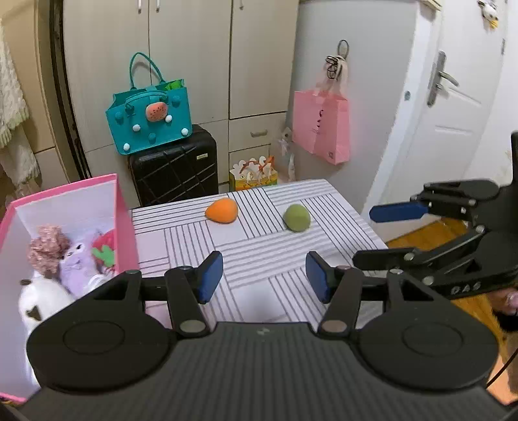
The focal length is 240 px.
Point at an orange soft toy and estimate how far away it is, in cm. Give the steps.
Location: (222, 210)
Edges: (208, 219), (237, 204)
Size in the image = sqrt((237 - 208)^2 + (219 - 204)^2) = 33 px
True size: about 5.4 cm
Distance = focal length * true size / size in the image = 240 * 5.4 / 33 = 39.3 cm
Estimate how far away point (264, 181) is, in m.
1.286
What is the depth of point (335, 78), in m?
0.844
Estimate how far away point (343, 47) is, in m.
0.798
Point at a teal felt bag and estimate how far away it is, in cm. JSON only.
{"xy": [151, 120], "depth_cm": 73.2}
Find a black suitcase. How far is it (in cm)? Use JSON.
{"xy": [175, 168], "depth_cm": 87.2}
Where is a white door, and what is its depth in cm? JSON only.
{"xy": [453, 113], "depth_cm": 77.3}
